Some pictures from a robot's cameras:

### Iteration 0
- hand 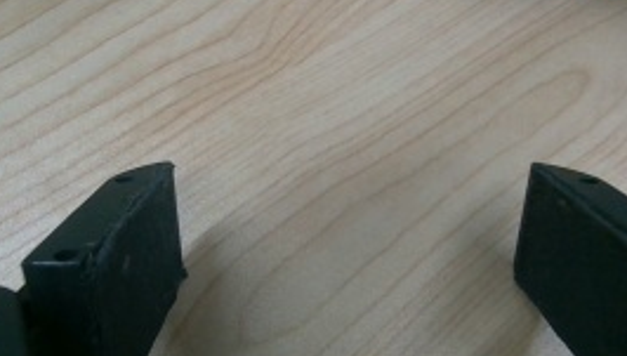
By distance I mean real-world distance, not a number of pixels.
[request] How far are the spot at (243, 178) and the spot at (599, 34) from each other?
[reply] 10.1cm
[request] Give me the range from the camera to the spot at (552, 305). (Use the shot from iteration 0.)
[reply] 8.4cm

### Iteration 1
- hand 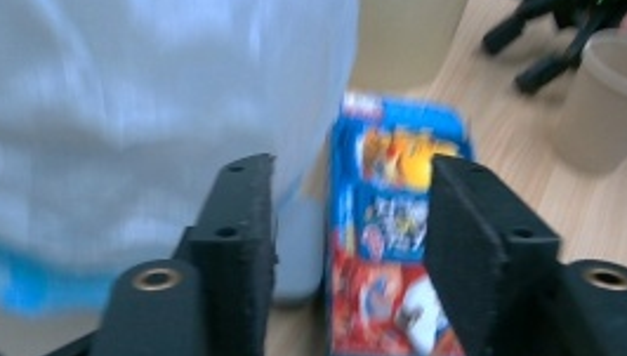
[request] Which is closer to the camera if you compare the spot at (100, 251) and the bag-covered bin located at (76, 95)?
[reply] The bag-covered bin located at (76, 95)
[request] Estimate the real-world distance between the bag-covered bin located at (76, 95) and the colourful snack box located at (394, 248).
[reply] 20.3cm

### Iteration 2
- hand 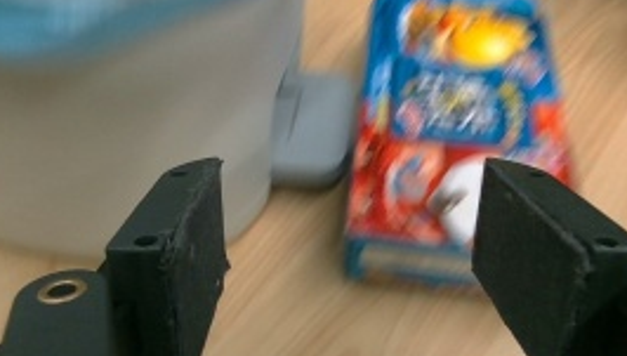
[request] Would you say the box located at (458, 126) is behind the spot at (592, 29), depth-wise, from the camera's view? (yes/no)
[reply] No
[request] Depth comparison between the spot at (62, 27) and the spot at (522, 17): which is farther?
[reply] The spot at (522, 17)
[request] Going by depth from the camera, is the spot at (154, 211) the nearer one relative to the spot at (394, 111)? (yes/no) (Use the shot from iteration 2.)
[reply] Yes

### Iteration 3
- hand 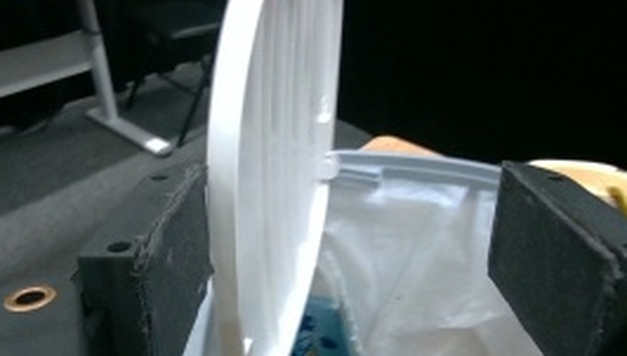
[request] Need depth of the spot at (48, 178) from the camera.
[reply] 186.7cm
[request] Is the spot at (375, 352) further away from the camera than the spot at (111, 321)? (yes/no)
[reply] Yes
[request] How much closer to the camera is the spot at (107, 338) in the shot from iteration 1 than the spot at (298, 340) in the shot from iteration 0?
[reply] 3.6cm
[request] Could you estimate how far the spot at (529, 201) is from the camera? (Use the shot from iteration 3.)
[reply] 9.5cm
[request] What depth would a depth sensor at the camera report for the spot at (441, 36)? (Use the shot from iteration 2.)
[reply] 26.2cm
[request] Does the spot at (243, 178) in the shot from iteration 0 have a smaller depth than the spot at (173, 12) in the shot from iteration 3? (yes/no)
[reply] Yes
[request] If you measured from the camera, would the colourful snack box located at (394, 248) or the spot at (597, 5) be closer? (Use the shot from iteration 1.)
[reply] The colourful snack box located at (394, 248)
